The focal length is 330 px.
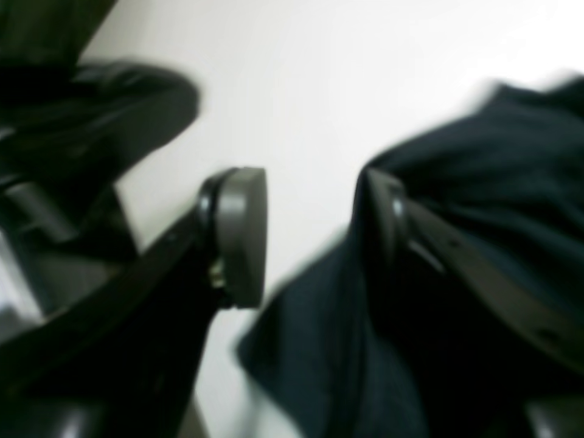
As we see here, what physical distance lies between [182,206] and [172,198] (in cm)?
1.3

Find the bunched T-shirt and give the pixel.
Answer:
[530, 212]

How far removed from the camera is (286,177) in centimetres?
20.0

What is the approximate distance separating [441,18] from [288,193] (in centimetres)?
12.1

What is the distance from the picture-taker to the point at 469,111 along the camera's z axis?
0.488ft

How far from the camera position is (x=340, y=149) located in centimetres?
18.4

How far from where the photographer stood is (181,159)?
0.259m

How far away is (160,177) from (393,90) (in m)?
0.186

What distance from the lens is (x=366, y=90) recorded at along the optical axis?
182 mm

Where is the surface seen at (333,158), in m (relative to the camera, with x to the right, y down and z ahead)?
(0.023, -0.034, 0.186)

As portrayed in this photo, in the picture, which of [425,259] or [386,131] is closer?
[425,259]

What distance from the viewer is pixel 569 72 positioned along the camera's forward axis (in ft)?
0.427

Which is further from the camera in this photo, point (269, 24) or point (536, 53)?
point (269, 24)

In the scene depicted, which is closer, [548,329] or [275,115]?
[548,329]

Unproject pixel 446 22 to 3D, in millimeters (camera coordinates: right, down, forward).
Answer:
(78, -99, 163)

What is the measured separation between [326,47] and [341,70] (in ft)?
0.071

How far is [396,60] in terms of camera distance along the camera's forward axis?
0.573ft

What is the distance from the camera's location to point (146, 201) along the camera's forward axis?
10.69 inches
